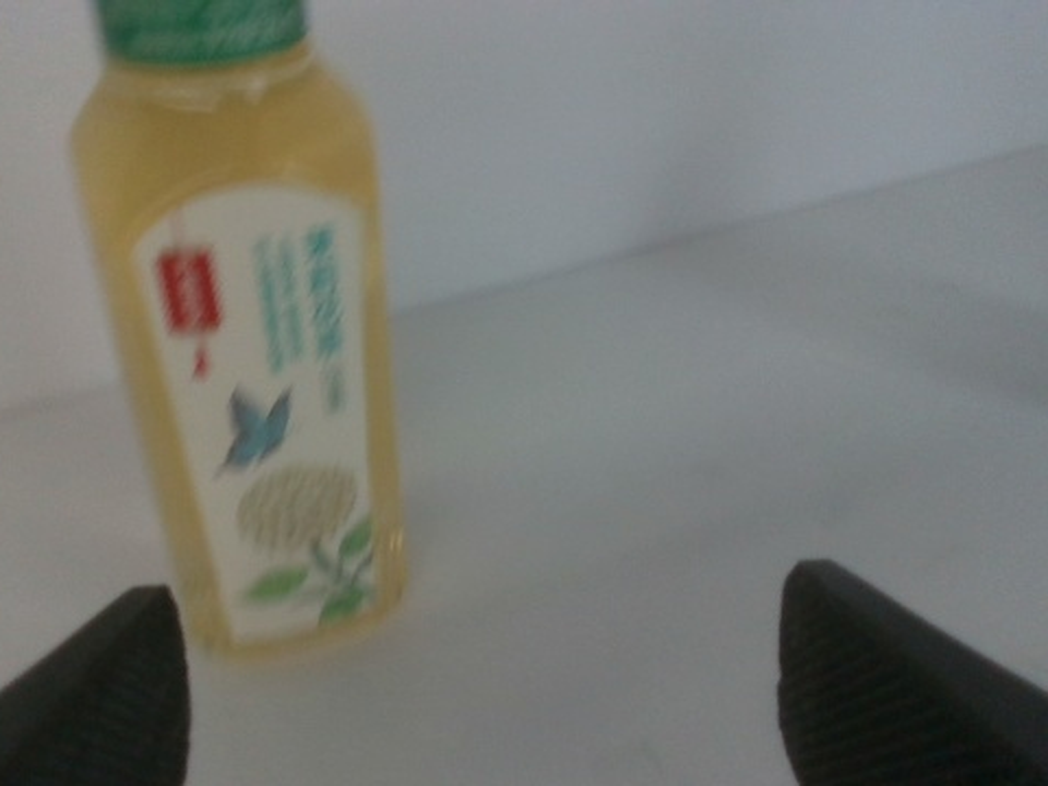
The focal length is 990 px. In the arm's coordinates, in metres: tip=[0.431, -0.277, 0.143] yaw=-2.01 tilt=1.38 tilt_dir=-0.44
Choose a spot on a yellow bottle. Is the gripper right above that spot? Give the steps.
Yellow bottle: at (221, 132)
Where the gripper would land: below the image
Gap right in the image ≈ -0.050 m
Gap up in the image ≈ 0.109 m
Image right, in the arm's axes = (cos(yaw), sin(yaw)) = (cos(-2.01), sin(-2.01)) = (-0.425, -0.905)
Image up, in the arm's axes = (-sin(yaw), cos(yaw)) = (0.905, -0.425)
Move = gap right × image right + gap up × image up = -0.050 × (-0.425, -0.905) + 0.109 × (0.905, -0.425) = (0.120, -0.001) m
New position = tip + move = (0.431, -0.277) + (0.120, -0.001) = (0.551, -0.278) m
Length of the move = √(0.120² + (-0.001)²) = 0.120 m
Lined up (within 0.02 m)? 0.120 ≥ 0.02, so no
